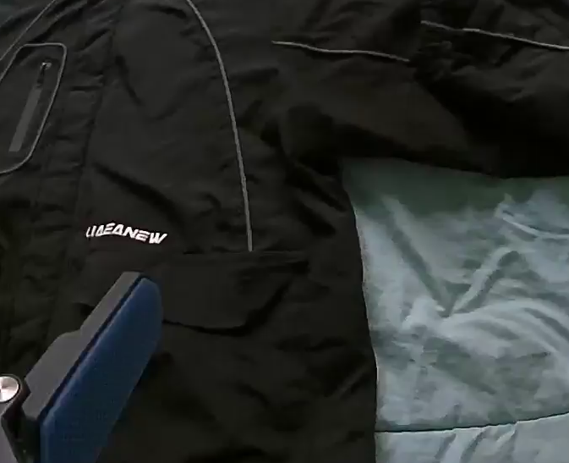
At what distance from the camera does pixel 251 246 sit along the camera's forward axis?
41.1cm

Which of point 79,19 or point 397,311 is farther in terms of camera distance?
point 79,19

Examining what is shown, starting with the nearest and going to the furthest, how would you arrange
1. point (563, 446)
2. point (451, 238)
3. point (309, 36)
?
1. point (563, 446)
2. point (451, 238)
3. point (309, 36)

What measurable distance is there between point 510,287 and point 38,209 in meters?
0.413

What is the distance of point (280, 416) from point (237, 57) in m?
0.323

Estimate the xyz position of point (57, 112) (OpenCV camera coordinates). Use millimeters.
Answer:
(-242, -111, 501)

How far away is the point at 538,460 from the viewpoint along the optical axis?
0.326 meters

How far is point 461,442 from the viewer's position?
34.5cm

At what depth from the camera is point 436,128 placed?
411 mm

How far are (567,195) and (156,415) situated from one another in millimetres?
358

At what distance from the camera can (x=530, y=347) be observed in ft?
1.158

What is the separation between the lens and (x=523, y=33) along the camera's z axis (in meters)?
0.380

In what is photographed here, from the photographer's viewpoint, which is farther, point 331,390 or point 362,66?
point 362,66

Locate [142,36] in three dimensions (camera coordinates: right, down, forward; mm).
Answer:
(-159, -200, 521)

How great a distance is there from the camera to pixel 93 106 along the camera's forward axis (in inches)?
19.66

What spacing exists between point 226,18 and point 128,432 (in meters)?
0.398

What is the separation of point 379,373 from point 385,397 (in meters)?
0.019

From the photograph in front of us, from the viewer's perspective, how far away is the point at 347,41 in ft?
1.504

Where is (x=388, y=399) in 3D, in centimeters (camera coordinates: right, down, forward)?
(7.1, 12.6, 36.6)

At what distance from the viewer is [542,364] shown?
346mm

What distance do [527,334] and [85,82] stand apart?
1.575ft

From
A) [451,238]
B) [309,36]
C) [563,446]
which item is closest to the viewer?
[563,446]

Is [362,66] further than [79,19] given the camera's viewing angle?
No
